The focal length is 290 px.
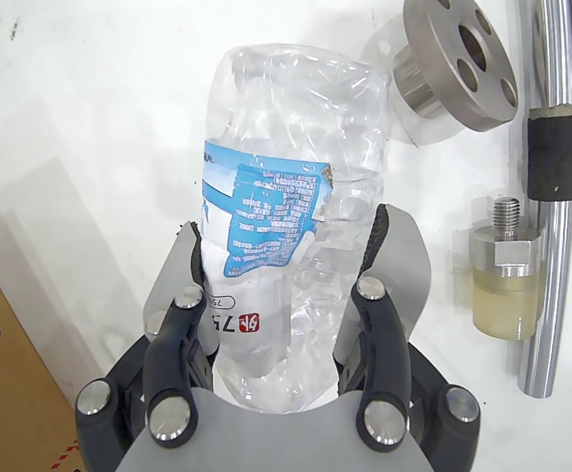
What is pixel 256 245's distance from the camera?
82mm

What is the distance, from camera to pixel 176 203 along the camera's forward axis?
0.519 feet

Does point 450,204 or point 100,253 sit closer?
point 450,204

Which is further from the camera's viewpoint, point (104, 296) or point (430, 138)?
point (104, 296)

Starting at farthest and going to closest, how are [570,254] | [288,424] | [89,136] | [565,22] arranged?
[89,136]
[570,254]
[565,22]
[288,424]

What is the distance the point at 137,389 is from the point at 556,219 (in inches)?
6.37

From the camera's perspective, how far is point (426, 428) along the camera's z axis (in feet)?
0.224

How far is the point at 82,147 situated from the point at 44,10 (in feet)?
0.247

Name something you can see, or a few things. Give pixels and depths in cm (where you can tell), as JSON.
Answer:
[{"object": "metal flange", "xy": [454, 80], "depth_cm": 7.9}, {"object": "black sleeve", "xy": [549, 157], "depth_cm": 10.2}, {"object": "yellowish cylinder", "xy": [505, 270], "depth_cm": 11.6}, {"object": "crushed clear plastic bottle", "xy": [294, 170]}]

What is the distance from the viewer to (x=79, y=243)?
0.597 feet

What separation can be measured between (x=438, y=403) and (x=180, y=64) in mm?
166

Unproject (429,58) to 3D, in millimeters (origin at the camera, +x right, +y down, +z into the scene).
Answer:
(41, -51, 78)

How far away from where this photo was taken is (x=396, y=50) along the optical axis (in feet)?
0.374

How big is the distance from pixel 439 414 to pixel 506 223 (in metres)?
0.087

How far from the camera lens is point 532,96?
0.103 meters

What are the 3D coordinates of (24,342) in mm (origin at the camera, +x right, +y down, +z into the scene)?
(-203, 83, 213)

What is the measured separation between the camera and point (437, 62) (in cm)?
7.8

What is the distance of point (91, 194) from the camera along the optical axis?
6.63 inches
